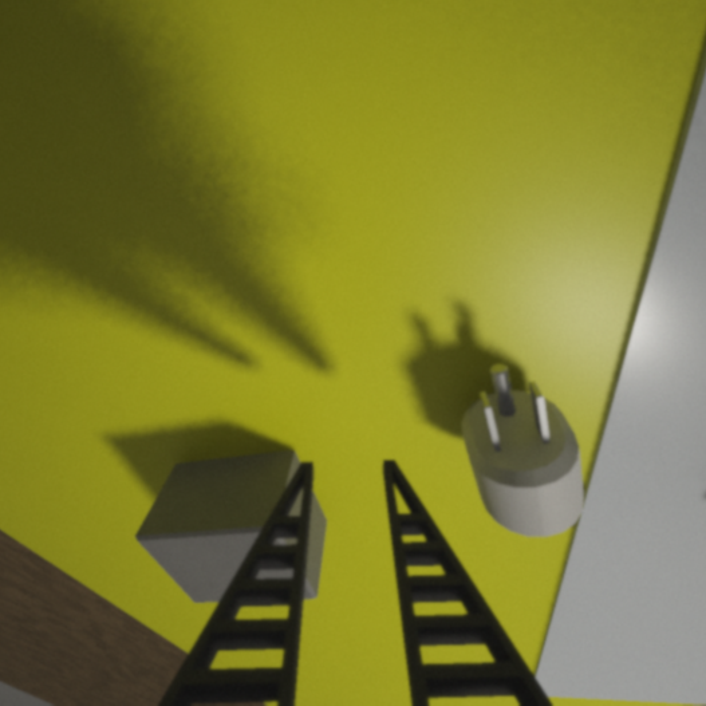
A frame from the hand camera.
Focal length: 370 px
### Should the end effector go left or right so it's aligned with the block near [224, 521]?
Left.

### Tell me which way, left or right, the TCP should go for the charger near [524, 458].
Right.

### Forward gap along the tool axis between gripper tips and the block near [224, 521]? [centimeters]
About 0.7cm.

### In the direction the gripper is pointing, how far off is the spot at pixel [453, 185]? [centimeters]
About 1.9cm.

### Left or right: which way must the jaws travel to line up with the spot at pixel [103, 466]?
Left.

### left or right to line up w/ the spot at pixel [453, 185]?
Right.

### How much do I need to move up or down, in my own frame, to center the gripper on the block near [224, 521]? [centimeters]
Down by 3.1cm.

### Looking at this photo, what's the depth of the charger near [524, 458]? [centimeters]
About 10.0cm.

